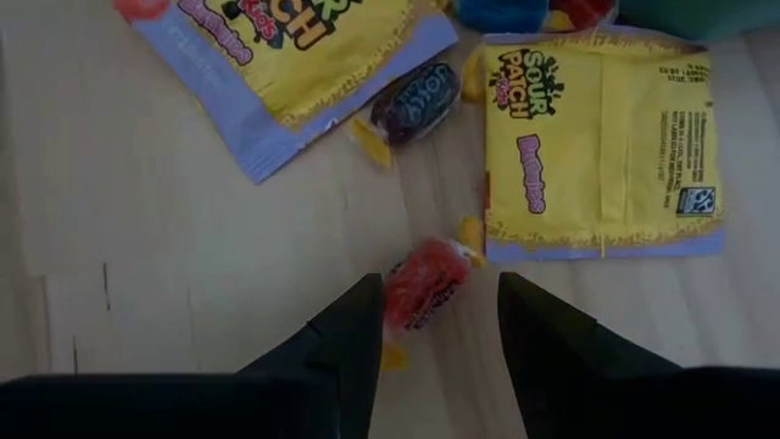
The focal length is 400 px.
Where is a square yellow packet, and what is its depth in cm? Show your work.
Pixel: (599, 145)
Endpoints: (485, 146), (715, 137)
Size in pixels = sqrt((715 - 485)^2 + (146 - 137)^2) = 230 px
Real size: about 7.4 cm
Depth = focal length * real size / size in pixels = 400 * 7.4 / 230 = 12.9 cm
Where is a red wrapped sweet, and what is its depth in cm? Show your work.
Pixel: (424, 287)
Endpoints: (403, 261), (444, 302)
Size in pixels = sqrt((444 - 403)^2 + (302 - 261)^2) = 58 px
Real size: about 1.6 cm
Depth = focal length * real size / size in pixels = 400 * 1.6 / 58 = 11.0 cm
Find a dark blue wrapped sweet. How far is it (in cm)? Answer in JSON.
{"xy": [414, 100], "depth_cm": 11.8}
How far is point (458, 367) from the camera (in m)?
0.12
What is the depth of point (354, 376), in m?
0.07
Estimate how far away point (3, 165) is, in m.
0.12
